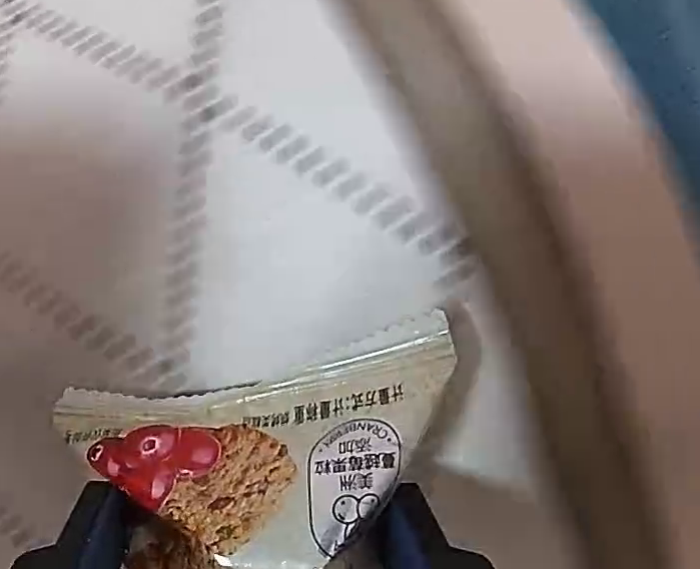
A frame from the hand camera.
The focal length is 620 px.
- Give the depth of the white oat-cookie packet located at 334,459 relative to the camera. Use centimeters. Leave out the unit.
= 9.4
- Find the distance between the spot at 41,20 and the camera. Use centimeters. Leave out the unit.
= 12.1
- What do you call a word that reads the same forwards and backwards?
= It is called a palindrome.
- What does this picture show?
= A dark two-fingered gripper is at a snack packet printed with a cookie and red berries, above a white surface with grey dashed lines, with a blurry curved band on the right.
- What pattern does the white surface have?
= It has crossing lines made of short grey dashes.
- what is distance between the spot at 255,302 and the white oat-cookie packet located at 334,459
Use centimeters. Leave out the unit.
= 3.3
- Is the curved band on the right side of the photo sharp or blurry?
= Blurry
